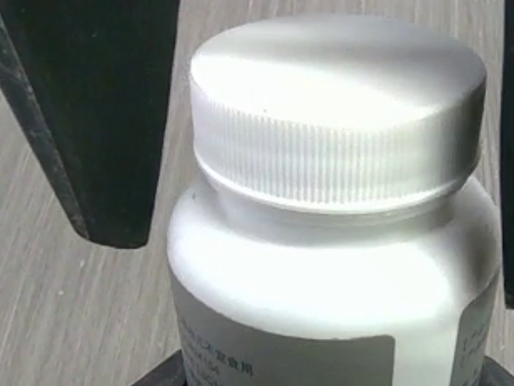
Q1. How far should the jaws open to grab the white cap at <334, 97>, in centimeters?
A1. about 3.6 cm

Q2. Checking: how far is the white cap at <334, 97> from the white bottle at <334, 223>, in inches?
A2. about 0.6 in

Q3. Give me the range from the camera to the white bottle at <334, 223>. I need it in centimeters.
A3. about 8.8 cm

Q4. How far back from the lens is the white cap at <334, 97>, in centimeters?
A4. about 8.6 cm

